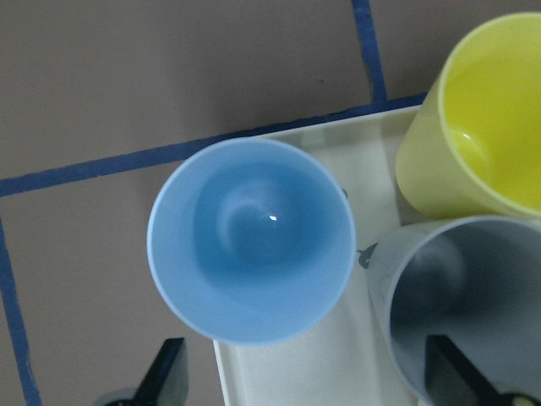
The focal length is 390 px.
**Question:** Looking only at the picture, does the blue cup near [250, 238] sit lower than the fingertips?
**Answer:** No.

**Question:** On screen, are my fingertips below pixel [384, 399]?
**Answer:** No.

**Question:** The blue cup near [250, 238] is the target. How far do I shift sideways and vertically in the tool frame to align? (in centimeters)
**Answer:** 2.5 cm left, 3.2 cm up.

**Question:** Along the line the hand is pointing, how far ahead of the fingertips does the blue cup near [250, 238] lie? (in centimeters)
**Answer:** Approx. 6.1 cm.

